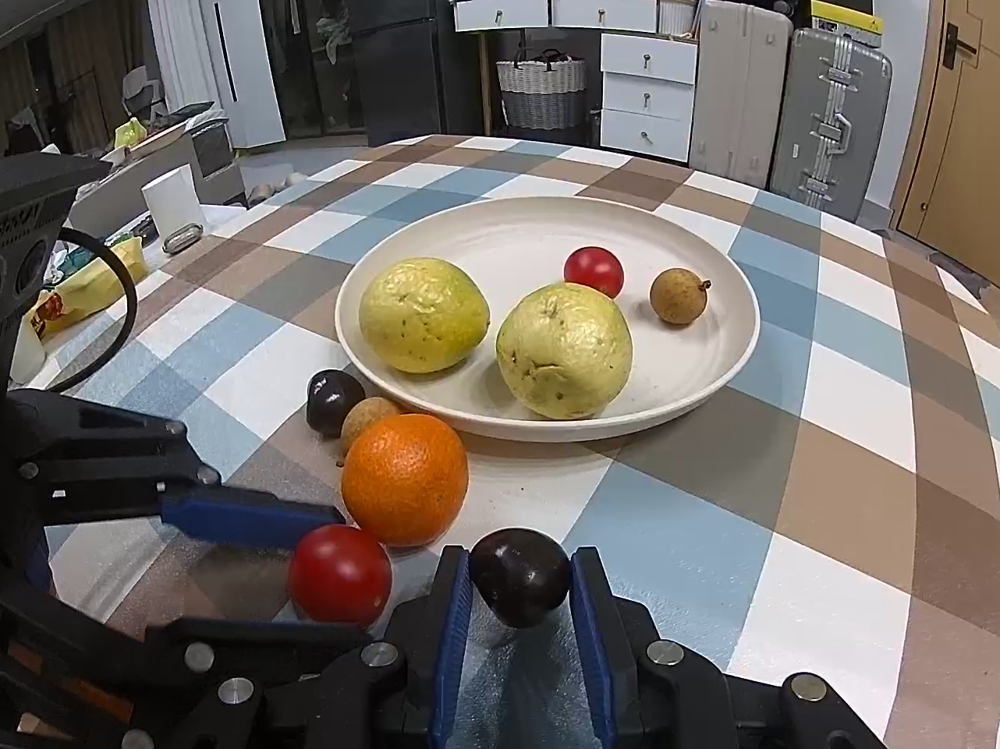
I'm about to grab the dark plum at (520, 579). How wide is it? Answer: 2.5 cm.
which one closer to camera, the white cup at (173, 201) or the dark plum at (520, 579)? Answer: The dark plum.
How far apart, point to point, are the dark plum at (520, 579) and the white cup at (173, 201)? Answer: 88.0 cm.
